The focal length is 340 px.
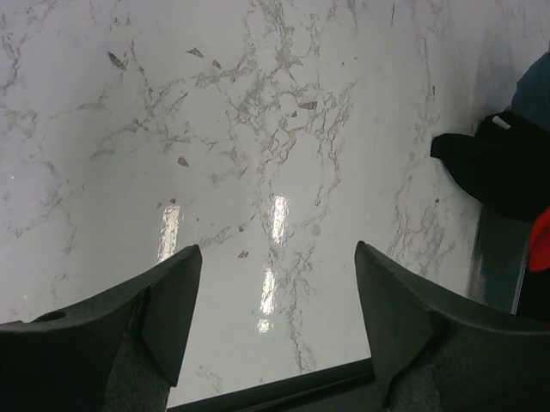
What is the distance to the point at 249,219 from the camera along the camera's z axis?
0.324m

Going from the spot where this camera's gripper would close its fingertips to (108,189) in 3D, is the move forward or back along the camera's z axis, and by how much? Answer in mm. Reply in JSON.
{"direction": "forward", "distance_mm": 101}

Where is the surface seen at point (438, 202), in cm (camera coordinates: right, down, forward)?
(24.6, -0.8, 51.8)

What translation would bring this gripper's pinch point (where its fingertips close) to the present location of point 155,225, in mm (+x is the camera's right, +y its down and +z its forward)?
(-100, -4, 124)

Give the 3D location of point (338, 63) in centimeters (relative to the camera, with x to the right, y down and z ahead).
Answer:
(6.4, -15.8, 37.0)

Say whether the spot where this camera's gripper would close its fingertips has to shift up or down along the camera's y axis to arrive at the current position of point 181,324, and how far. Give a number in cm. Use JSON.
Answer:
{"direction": "down", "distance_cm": 2.4}

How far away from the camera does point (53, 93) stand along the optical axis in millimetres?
225

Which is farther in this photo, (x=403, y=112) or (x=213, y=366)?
(x=403, y=112)

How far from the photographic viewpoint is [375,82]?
40.9 cm

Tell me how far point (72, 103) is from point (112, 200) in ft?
0.237

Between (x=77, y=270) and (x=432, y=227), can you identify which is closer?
(x=77, y=270)

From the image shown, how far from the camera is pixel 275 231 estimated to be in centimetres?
34.3

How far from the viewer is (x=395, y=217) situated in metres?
0.457

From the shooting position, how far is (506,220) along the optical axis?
1.850 feet

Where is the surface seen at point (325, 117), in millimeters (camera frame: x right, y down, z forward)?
(49, -98, 367)

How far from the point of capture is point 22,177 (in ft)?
0.720

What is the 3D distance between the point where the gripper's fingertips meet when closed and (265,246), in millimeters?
191

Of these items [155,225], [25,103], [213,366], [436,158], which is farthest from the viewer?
[436,158]

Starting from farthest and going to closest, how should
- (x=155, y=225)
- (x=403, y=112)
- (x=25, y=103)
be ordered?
(x=403, y=112), (x=155, y=225), (x=25, y=103)

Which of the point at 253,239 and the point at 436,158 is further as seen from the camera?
the point at 436,158

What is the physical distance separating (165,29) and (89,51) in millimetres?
60

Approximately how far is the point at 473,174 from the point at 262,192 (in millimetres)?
354

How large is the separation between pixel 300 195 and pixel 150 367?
278 millimetres

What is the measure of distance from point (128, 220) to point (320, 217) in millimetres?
201

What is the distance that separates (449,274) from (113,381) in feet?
1.922

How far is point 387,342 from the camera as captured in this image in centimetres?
10.5

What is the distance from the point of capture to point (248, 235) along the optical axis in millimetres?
325
